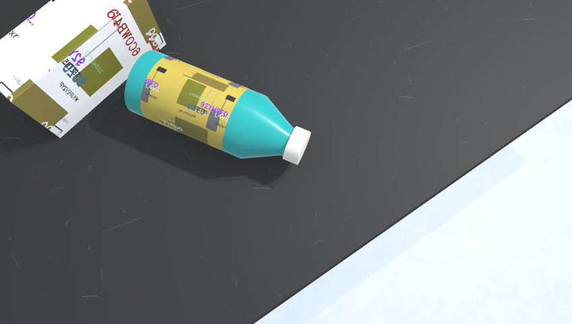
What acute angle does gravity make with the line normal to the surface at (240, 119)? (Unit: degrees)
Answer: 17
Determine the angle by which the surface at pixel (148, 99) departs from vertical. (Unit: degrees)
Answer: 45
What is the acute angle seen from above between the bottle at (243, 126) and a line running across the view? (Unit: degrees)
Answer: 24
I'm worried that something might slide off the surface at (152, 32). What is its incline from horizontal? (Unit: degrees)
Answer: 90
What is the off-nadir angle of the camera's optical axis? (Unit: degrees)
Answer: 18
